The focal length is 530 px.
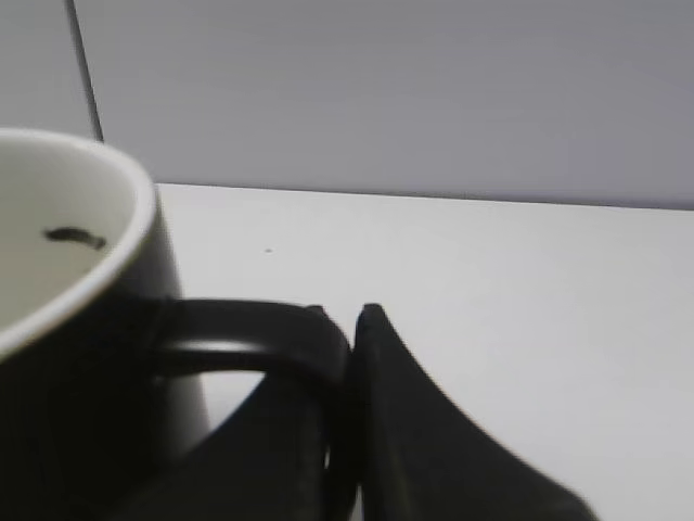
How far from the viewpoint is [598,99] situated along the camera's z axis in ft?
0.792

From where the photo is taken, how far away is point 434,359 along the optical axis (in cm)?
16.9

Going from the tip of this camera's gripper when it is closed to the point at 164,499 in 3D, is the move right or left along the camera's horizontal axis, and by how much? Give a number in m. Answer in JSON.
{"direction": "left", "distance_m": 0.019}

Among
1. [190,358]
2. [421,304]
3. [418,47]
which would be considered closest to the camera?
[190,358]

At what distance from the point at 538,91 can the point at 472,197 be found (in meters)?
0.058

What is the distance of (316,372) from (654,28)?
0.224 metres

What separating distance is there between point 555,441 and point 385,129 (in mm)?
161

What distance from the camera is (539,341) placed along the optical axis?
176 millimetres

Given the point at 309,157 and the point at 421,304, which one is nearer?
the point at 421,304

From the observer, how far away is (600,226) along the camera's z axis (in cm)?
24.1

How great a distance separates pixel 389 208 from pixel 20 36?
192mm

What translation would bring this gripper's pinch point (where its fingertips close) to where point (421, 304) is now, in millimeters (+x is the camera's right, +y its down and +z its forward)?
(27, -2, 71)

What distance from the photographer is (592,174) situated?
0.854 feet

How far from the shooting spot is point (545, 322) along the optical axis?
0.603 ft

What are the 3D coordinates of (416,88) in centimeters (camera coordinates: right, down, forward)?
(3.1, -7.0, 24.6)

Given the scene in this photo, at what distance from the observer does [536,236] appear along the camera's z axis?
0.763 feet

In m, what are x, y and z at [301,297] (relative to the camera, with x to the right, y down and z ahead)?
(-0.017, 0.021, 0.195)

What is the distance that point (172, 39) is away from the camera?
0.802 ft

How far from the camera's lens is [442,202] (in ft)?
0.853

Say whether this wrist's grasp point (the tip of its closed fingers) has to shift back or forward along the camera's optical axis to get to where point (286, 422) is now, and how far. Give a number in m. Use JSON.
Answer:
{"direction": "back", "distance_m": 0.046}

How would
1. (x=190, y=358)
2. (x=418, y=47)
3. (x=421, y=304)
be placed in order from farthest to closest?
(x=418, y=47), (x=421, y=304), (x=190, y=358)

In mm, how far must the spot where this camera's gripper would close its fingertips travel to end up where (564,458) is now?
67

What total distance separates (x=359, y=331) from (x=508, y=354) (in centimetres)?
8.3

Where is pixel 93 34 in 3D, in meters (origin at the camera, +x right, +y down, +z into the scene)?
(-0.117, -0.095, 0.246)

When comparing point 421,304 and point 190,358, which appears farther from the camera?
point 421,304
